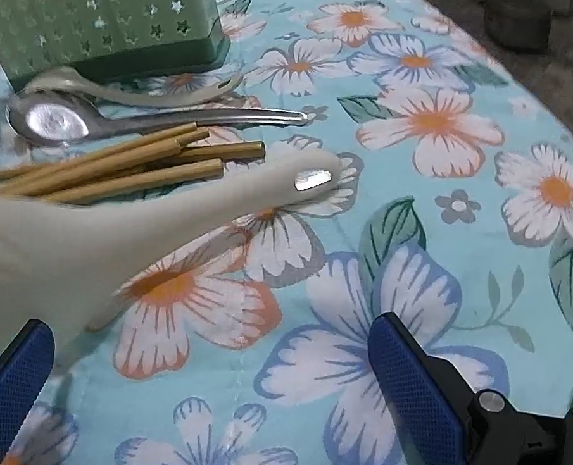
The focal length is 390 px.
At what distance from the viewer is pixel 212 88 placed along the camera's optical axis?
20.9 cm

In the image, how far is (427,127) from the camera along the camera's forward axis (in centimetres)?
16.8

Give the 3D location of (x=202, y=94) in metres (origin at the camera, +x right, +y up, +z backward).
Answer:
(-0.046, 0.078, -0.207)

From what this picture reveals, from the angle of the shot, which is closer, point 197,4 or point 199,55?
point 197,4

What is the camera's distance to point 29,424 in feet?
0.311

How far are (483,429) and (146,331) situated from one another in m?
0.100

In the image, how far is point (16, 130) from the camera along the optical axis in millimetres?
181

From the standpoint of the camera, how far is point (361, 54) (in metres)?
0.215

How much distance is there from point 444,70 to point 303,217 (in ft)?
0.431

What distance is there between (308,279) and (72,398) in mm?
85

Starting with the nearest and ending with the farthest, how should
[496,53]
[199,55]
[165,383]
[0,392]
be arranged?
1. [0,392]
2. [165,383]
3. [199,55]
4. [496,53]

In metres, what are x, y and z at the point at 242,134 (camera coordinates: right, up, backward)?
(-0.020, 0.047, -0.181)

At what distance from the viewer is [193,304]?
122 mm

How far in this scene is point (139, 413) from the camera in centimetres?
9.8

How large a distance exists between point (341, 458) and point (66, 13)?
284 mm

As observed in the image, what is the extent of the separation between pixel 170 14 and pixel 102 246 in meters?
0.173

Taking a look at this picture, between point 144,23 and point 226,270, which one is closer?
point 226,270

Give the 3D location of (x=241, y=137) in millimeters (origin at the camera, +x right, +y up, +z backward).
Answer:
(-21, 45, -180)

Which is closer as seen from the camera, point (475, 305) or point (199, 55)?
point (475, 305)

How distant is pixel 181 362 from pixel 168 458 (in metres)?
0.030

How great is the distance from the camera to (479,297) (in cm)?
11.4

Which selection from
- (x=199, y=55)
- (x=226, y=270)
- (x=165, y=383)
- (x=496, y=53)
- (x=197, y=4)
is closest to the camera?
(x=165, y=383)

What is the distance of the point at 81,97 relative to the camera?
0.206 metres
